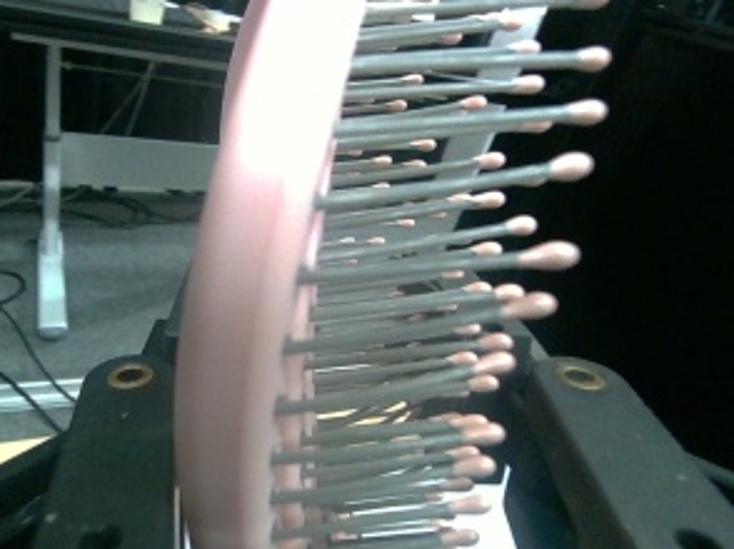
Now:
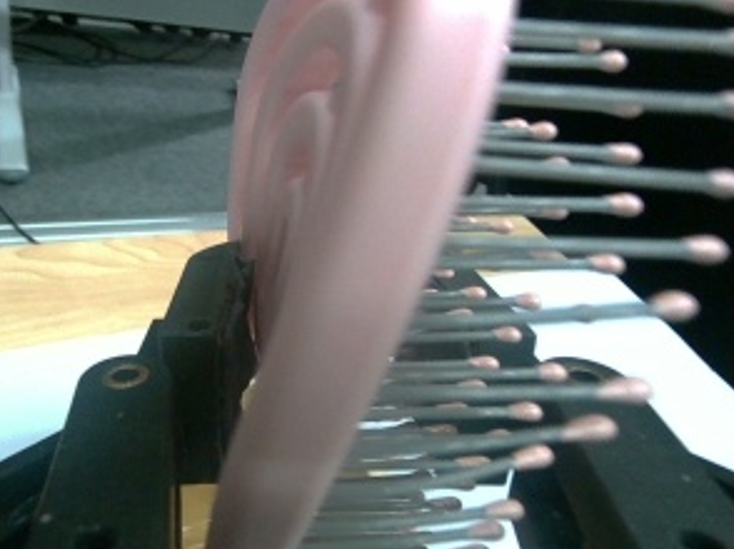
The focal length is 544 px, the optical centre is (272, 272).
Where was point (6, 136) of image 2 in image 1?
[49, 296]
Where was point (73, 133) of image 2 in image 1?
[110, 290]
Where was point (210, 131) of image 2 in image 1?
hidden
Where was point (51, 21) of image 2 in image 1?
[94, 190]
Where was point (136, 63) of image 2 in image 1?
[168, 223]
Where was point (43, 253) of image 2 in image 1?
hidden
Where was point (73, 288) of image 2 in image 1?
hidden
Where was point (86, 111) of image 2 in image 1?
[122, 269]
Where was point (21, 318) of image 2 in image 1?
hidden
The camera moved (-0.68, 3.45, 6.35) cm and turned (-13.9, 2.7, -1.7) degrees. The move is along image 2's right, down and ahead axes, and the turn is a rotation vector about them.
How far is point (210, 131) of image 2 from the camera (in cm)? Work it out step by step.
Match in image 1: hidden, so can't triangulate
Estimated depth ~ 163.7 cm
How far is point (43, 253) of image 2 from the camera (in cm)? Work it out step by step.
Match in image 1: hidden, so can't triangulate
Estimated depth ~ 35.4 cm
